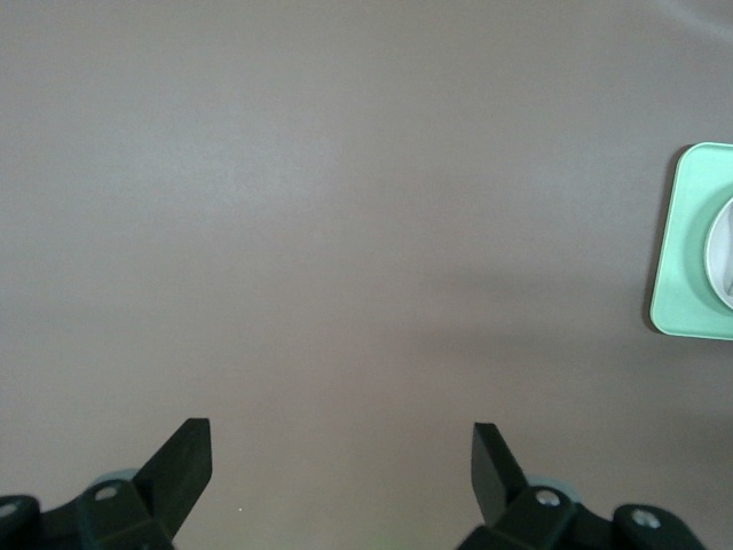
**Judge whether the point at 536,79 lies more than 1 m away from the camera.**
no

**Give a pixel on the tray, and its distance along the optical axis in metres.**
690,245, 0.611 m

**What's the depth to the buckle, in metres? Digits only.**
no buckle in this image

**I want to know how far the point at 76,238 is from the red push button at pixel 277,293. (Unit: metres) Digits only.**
no red push button visible

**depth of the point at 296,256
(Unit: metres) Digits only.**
0.619

